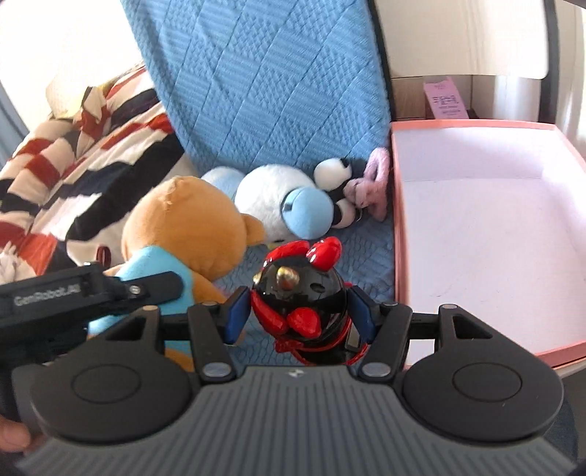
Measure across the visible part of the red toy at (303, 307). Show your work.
Real size ≈ 4.2 cm
Endpoints: (258, 319), (347, 296)
Size in the image = √((347 - 258)² + (319 - 296)²) = 92 px
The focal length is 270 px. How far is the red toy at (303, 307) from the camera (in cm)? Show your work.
Distance = focal length · real size / size in the image = 270 · 4.2 / 92 = 12.3 cm
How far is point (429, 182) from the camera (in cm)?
39.1
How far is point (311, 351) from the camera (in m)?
0.120
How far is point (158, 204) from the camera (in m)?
0.225
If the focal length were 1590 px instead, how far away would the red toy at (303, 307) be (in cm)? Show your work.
Distance = focal length · real size / size in the image = 1590 · 4.2 / 92 = 72.6 cm
